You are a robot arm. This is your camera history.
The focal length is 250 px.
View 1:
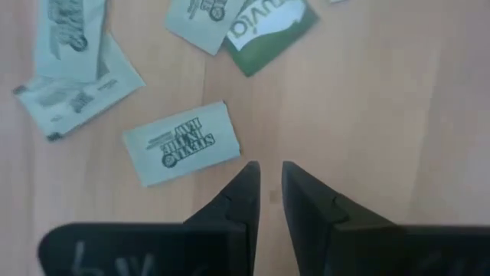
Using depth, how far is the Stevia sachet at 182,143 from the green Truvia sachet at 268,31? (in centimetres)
8.0 centimetres.
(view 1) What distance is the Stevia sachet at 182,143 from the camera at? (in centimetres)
14.6 centimetres.
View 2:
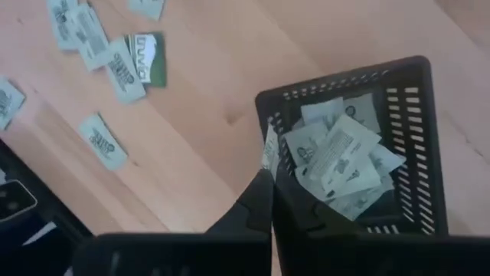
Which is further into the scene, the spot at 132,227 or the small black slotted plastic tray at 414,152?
The spot at 132,227.
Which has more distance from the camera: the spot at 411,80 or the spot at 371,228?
The spot at 371,228.
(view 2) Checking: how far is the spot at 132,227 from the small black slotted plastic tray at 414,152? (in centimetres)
30.0 centimetres.
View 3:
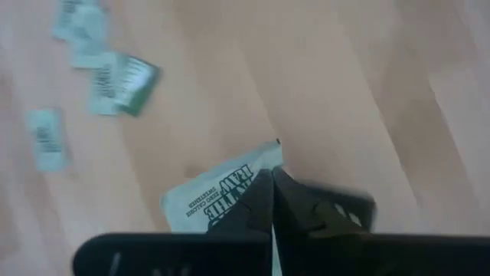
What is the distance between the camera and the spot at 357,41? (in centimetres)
22.4 centimetres.
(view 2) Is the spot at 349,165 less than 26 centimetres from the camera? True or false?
True.
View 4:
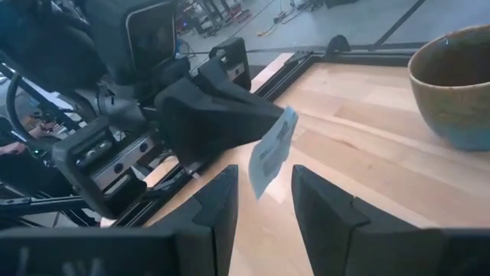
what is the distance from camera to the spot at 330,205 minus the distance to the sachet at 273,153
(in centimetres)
-7.4 centimetres.
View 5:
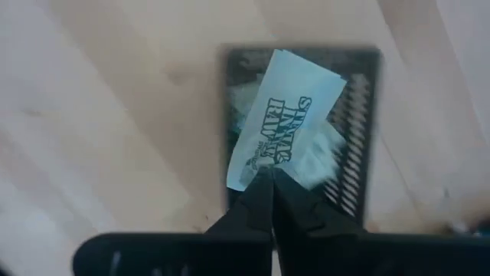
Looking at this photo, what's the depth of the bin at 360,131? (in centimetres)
19.6 centimetres.
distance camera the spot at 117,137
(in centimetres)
21.9 centimetres.
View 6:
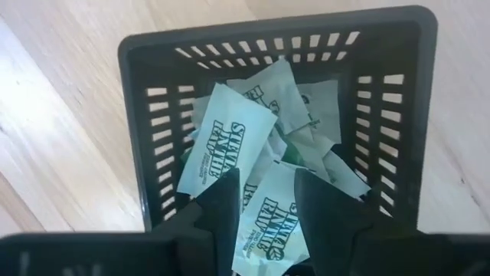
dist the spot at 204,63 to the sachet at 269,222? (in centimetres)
8.5 centimetres.
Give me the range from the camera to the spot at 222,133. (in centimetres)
11.8 centimetres.
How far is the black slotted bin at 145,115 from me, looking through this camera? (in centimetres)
11.1 centimetres.
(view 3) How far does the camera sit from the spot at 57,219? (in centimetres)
25.2 centimetres.
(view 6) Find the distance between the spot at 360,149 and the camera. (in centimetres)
12.7 centimetres.
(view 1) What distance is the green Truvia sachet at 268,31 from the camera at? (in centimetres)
14.1 centimetres.
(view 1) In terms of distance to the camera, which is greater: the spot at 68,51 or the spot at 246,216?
The spot at 68,51.
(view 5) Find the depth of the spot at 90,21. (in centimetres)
19.5 centimetres.
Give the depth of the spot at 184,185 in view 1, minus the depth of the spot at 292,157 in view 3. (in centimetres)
-8.1 centimetres.
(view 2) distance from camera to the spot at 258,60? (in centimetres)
22.8 centimetres.
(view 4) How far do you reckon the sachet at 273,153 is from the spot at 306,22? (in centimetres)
391.5 centimetres.
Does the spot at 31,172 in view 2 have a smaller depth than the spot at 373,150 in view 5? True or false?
False.
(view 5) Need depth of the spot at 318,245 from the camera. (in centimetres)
5.2 centimetres.
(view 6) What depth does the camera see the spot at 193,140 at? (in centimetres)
14.4 centimetres.
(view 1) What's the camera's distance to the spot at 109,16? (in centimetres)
13.5 centimetres.
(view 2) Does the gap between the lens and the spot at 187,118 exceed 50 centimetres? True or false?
False.
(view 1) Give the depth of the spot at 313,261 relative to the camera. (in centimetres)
7.3 centimetres.
